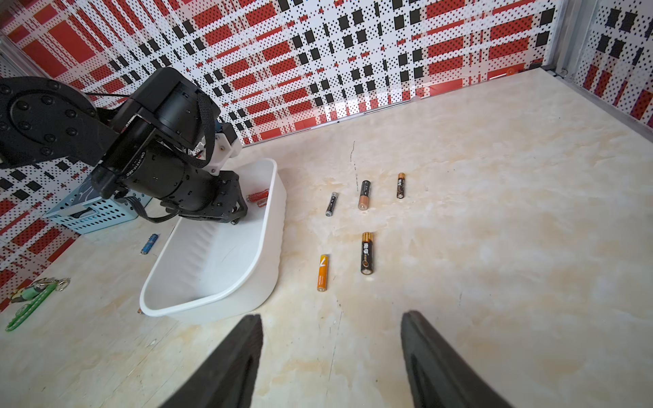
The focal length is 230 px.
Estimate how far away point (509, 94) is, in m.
0.417
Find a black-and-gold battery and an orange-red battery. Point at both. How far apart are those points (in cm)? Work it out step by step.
Black-and-gold battery: at (368, 240), depth: about 28.6 cm
Orange-red battery: at (325, 257), depth: about 29.4 cm
Difference across the image: about 5.8 cm
Depth difference = 29.4 - 28.6 = 0.8 cm
Distance = sqrt(difference across the image^2 + depth difference^2) = sqrt(5.8^2 + 0.8^2) = 5.9 cm
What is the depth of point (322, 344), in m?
0.231
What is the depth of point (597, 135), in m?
0.298
